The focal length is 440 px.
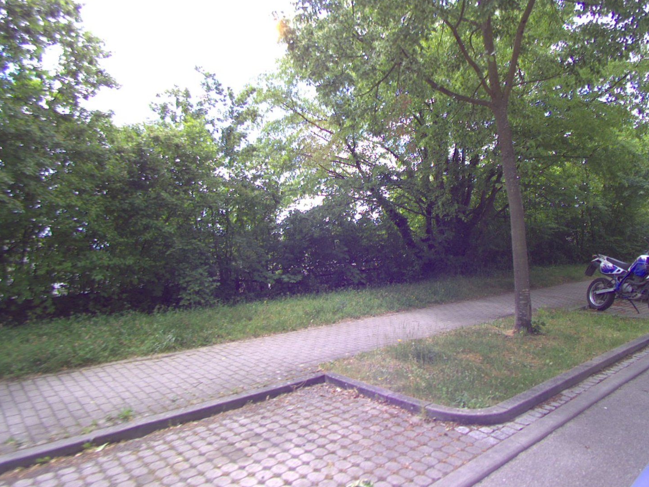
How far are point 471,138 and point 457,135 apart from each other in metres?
0.29

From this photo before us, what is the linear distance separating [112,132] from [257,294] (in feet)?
17.2

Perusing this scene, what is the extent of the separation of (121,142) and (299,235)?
6.79 meters

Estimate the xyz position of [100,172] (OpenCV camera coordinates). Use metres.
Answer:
(-3.55, -1.08, 6.95)

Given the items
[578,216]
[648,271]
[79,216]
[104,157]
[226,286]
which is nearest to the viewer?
[79,216]

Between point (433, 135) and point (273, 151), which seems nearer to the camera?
point (433, 135)

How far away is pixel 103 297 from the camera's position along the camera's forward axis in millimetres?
7966

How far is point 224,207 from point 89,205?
423 cm

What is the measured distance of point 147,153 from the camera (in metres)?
8.47

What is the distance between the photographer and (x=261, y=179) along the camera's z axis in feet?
39.2

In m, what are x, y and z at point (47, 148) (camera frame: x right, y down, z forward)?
(-4.54, -1.50, 7.18)

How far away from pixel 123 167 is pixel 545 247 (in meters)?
16.0

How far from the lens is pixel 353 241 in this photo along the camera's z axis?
14047 mm

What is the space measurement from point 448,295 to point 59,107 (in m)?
8.34

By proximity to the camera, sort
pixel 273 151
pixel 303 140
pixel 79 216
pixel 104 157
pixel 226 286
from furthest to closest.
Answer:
pixel 303 140 > pixel 273 151 > pixel 226 286 > pixel 104 157 > pixel 79 216

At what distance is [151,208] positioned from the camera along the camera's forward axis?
7.54 meters

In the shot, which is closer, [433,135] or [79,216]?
[79,216]

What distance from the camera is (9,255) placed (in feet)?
24.5

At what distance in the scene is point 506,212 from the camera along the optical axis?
705 inches

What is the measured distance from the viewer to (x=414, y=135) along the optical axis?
5557mm

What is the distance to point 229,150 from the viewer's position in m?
11.1

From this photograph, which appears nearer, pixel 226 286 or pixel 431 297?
pixel 431 297

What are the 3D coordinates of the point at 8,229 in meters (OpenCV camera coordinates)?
(-4.47, -0.19, 6.22)
